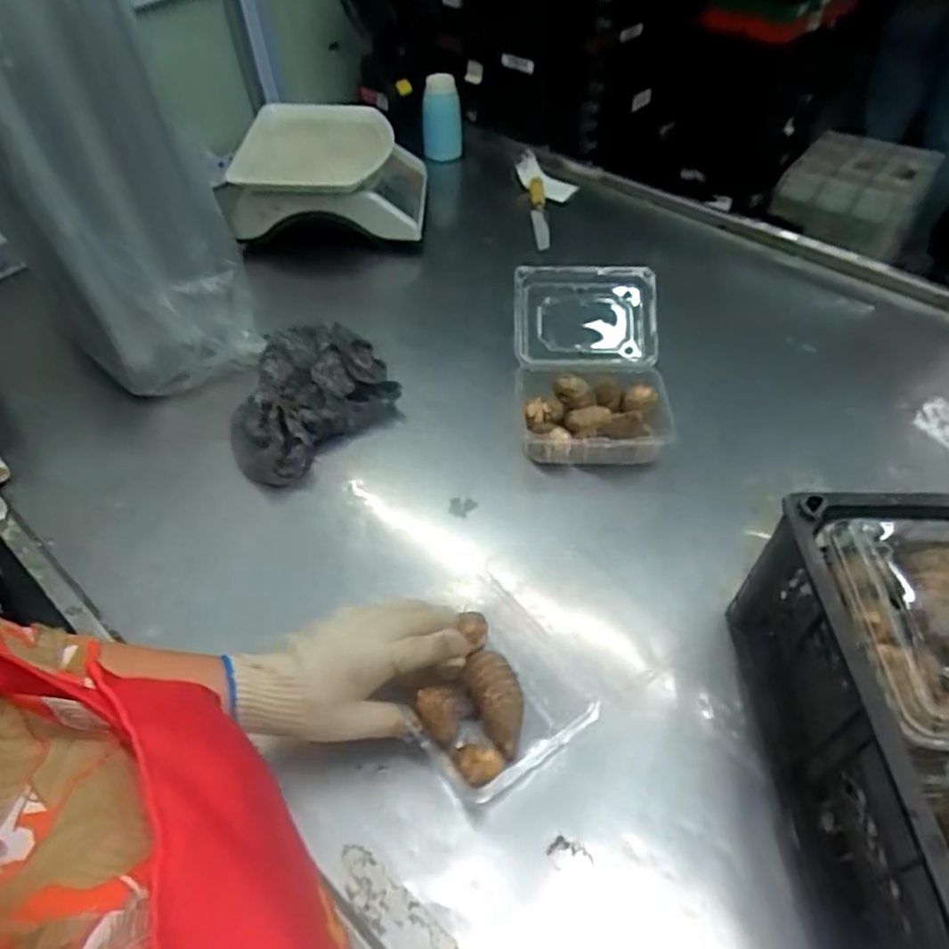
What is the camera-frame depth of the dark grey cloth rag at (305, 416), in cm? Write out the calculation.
Edge pixels: (238, 466), (386, 364)
Real size parallel to the image plane ≈ 21.8 cm
Size in pixels = √((386 − 238)² + (466 − 364)²) = 180 px
Focal length ≈ 660 px
Distance = focal length × real size ÷ size in pixels = 660 × 21.8 ÷ 180 = 79.9 cm
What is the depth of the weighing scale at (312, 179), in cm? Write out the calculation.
Edge pixels: (225, 172), (427, 172)
Real size parallel to the image plane ≈ 31.6 cm
Size in pixels = 427 − 225 = 202 px
Distance = focal length × real size ÷ size in pixels = 660 × 31.6 ÷ 202 = 103.2 cm
